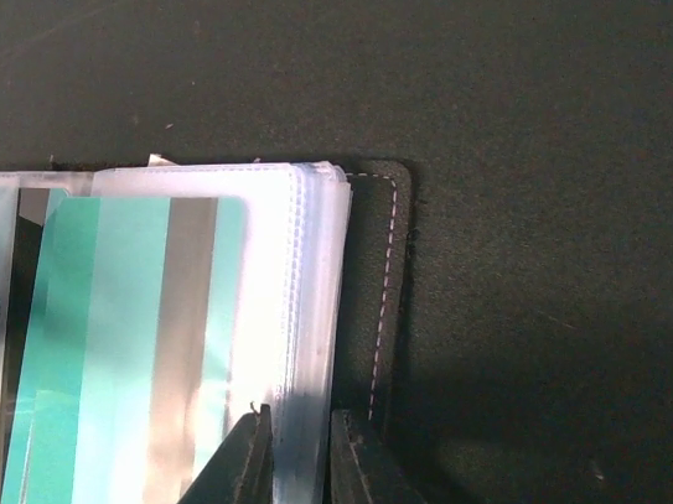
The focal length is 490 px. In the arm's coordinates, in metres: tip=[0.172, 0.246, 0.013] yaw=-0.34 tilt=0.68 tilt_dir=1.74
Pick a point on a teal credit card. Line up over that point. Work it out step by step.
Teal credit card: pixel (127, 365)
Going straight down, the gripper lands at: (303, 437)
Gap right in the picture ~ -0.043 m
Gap up in the picture ~ 0.013 m
Picture right, in the arm's axes = (cos(yaw), sin(yaw)) = (cos(-0.34), sin(-0.34)) = (0.943, -0.333)
Picture up, in the arm's axes = (-sin(yaw), cos(yaw)) = (0.333, 0.943)
Move = gap right * picture right + gap up * picture up = -0.043 * (0.943, -0.333) + 0.013 * (0.333, 0.943) = (-0.036, 0.027) m
Target = tip + move = (0.172, 0.246) + (-0.036, 0.027) = (0.136, 0.273) m
Length of the move = sqrt((-0.036)**2 + 0.027**2) = 0.045 m
Lined up already (within 0.02 m)? 0.045 >= 0.02, so no
